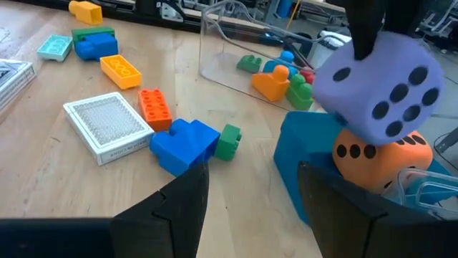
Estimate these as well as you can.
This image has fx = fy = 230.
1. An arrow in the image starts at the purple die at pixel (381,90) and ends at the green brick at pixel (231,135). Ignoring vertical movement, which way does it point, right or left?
left
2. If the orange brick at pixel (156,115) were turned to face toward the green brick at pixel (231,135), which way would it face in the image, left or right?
right
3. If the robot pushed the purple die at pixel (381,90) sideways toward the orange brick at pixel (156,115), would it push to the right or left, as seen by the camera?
left
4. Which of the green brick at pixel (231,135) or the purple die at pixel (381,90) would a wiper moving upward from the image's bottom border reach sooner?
the green brick
